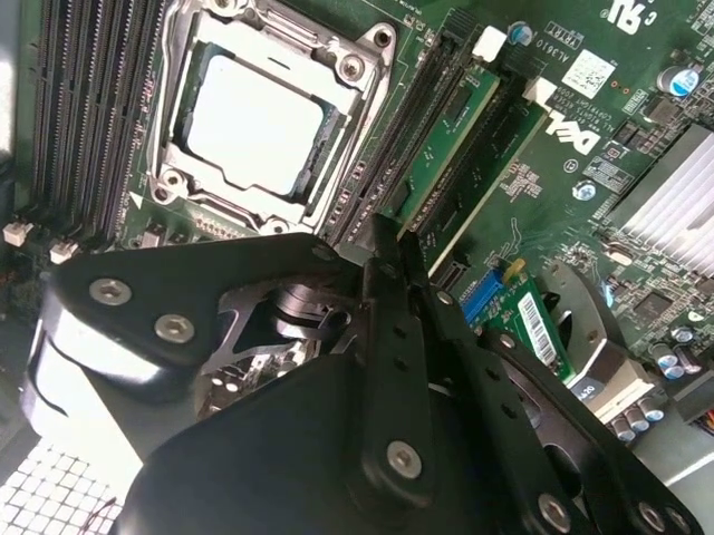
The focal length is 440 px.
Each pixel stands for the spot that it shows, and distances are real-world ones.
<question>Say how far pixel (125, 455) is from pixel (588, 142). Round it.</question>
<answer>That's roughly 17 centimeters.</answer>
<question>Can you estimate how far pixel (386, 89) is from pixel (530, 252)? Round it.</question>
<answer>My estimate is 9 centimeters.</answer>
<question>Give me the depth of pixel (422, 181). Round it.</question>
<answer>16 centimeters from the camera.</answer>
